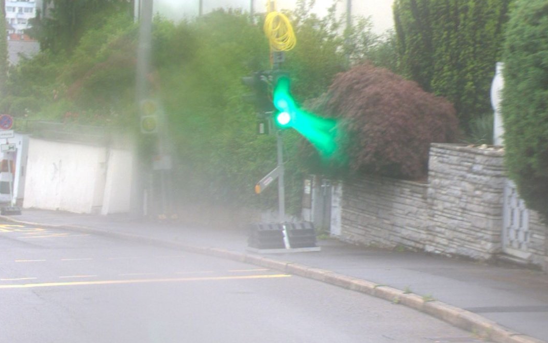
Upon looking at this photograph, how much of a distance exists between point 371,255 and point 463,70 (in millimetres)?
4103

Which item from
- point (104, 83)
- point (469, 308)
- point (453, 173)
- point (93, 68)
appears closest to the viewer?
point (469, 308)

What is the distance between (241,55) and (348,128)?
11382 millimetres

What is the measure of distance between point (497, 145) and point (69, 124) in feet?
98.6

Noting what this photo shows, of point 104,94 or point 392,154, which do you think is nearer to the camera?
point 392,154

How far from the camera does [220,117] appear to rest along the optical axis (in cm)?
3945

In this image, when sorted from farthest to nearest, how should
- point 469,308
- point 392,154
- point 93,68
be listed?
point 93,68
point 392,154
point 469,308

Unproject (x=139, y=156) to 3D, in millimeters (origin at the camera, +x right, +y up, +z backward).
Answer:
(-3626, 419, -47758)

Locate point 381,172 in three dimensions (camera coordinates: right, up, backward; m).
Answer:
(1.77, -0.01, -29.24)

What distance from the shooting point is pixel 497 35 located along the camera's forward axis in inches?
1165

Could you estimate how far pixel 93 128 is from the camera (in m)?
52.4

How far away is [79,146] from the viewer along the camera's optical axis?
2088 inches

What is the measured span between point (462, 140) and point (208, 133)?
1173 centimetres

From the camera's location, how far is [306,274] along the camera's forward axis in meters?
24.6

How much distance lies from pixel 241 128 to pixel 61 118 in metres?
22.3

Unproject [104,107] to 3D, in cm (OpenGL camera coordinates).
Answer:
(-547, 204, -5717)

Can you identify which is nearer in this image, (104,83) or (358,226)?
(358,226)

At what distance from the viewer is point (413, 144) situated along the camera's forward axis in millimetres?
28445

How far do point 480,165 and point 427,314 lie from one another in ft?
24.7

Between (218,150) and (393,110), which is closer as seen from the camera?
(393,110)

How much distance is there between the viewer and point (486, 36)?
96.6ft

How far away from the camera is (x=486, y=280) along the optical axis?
71.1 feet

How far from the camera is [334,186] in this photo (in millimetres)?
33295
